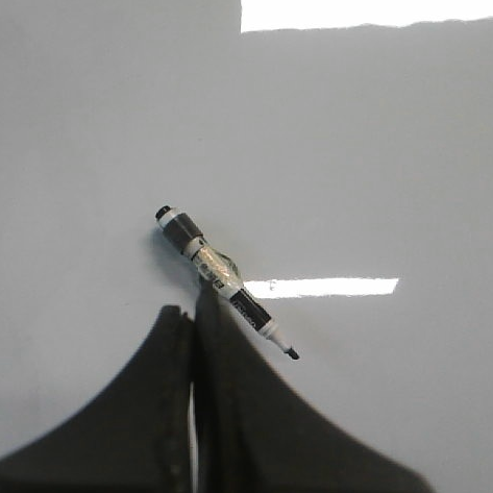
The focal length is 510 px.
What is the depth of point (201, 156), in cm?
39.1
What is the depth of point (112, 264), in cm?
37.4
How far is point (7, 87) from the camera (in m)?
0.401
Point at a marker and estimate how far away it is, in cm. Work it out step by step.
Location: (215, 266)
Endpoints: (219, 293), (238, 275)
Apparent span = √((238 − 219)² + (293 − 275)²) = 26 px
Physical span ≈ 1.8 cm
Depth = focal length × physical span / apparent span = 510 × 1.8 / 26 = 35.3 cm
